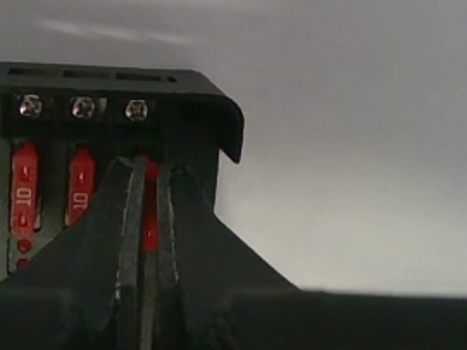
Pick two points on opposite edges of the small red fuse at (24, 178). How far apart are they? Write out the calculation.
Physical size ≈ 2.2 cm
Edges: (22, 238), (26, 143)
Size in pixels = sqrt((26 - 22)^2 + (238 - 143)^2) = 95 px
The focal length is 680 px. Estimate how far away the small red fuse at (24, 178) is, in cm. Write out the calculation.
Distance = focal length * physical size / size in pixels = 680 * 2.2 / 95 = 15.7 cm
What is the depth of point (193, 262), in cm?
8.8
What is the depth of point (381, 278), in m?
0.202
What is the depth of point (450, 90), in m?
0.191
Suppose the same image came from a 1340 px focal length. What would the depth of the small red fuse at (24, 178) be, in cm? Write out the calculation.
Distance = focal length * physical size / size in pixels = 1340 * 2.2 / 95 = 31.0 cm
